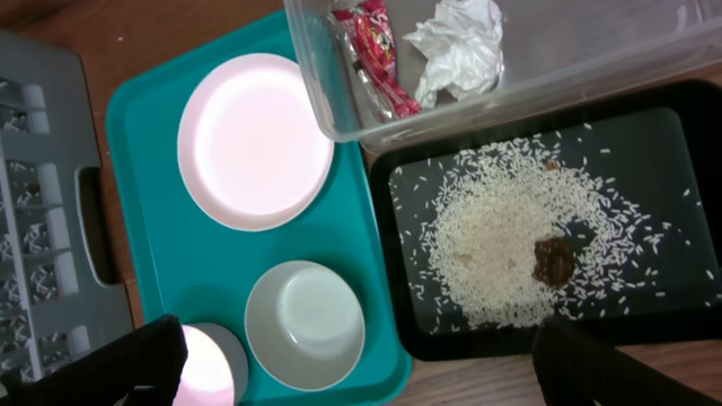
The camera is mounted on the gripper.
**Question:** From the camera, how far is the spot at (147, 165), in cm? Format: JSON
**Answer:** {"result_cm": 44.9}

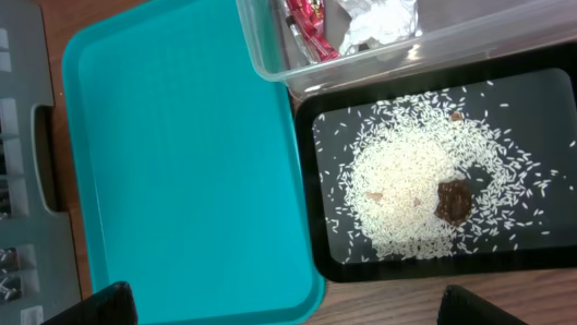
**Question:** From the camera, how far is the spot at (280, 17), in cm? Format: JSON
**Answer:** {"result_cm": 39.5}

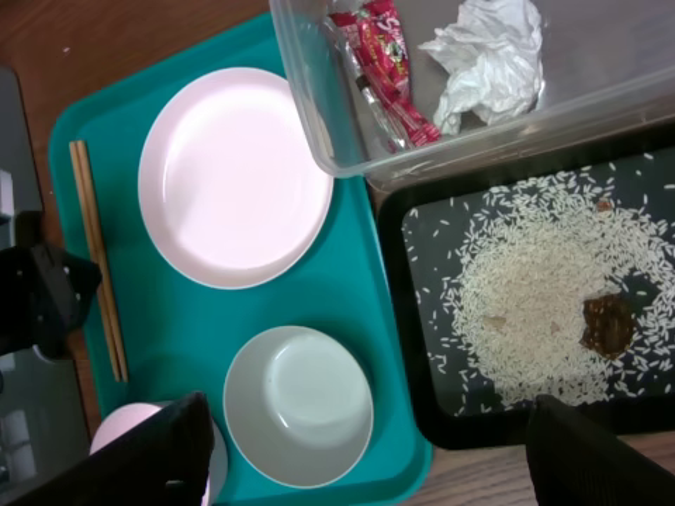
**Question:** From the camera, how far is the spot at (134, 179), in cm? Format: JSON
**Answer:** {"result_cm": 45.0}

